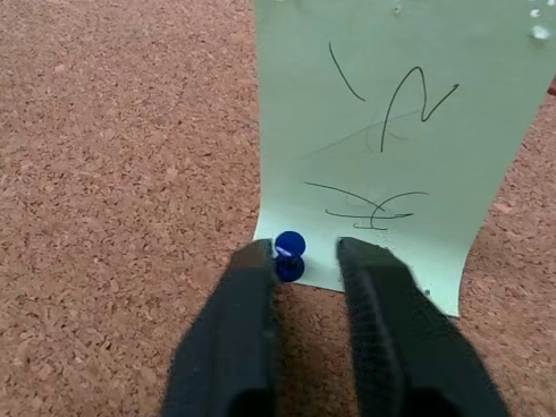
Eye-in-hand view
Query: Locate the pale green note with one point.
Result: x=403, y=112
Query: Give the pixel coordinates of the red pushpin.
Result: red pushpin not visible
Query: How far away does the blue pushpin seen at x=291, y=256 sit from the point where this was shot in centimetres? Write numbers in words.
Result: ten centimetres
